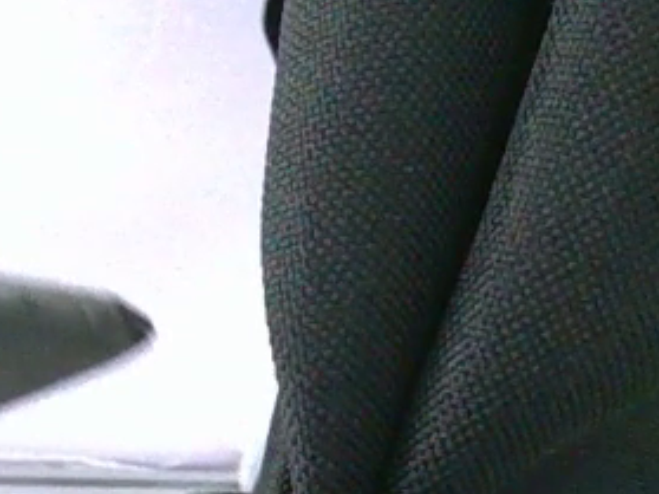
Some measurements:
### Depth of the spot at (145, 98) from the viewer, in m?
0.625

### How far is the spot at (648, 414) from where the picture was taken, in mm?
112

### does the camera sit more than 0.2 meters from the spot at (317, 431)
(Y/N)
N

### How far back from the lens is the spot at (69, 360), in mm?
212

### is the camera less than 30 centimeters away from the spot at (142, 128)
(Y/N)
N

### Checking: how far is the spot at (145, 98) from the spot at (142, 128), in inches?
0.8

